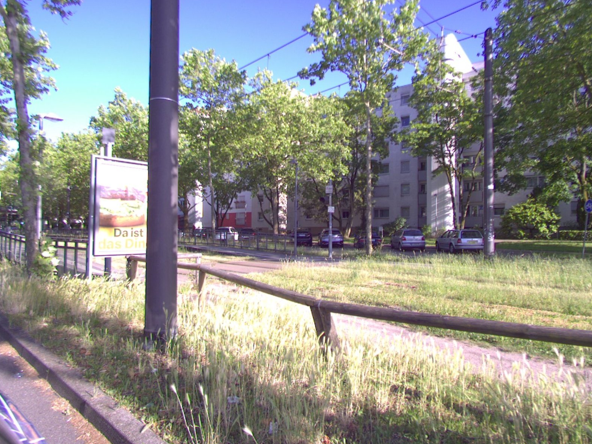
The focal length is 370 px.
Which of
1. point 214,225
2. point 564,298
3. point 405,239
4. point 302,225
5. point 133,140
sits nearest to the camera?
point 564,298

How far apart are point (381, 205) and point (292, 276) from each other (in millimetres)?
39168

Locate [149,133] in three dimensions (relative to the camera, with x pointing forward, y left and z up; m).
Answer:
(4.05, 1.58, 0.92)

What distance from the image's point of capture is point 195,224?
210 ft

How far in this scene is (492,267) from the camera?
12.7 m

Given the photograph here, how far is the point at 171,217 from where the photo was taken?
4035 mm

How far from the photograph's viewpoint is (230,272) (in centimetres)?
1193

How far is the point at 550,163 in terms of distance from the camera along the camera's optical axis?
24.1 m

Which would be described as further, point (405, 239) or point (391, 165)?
point (391, 165)

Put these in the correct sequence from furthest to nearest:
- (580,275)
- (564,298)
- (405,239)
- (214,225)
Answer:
(214,225), (405,239), (580,275), (564,298)

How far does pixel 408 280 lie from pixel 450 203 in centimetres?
3217

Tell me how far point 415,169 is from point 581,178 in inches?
749

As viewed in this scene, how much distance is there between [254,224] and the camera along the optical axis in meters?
61.4

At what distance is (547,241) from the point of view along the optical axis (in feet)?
97.3

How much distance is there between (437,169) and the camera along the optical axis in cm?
3971

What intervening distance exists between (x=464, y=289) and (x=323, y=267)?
5.85m

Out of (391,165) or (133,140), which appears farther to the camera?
(391,165)

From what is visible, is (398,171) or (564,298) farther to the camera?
(398,171)

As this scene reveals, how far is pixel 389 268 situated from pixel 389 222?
36.0 m

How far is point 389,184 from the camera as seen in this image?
4728 cm

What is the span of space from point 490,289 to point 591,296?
1847 mm

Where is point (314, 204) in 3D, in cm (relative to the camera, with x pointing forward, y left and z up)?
(4706, -230, 210)

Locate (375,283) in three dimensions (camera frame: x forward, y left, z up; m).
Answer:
(9.19, -1.97, -1.47)
